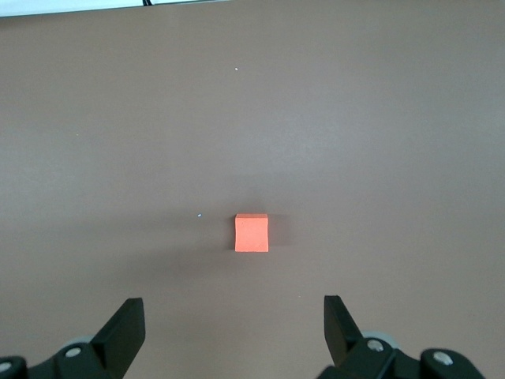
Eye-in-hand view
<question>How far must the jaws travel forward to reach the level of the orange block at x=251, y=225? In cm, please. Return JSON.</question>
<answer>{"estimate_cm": 38.8}</answer>
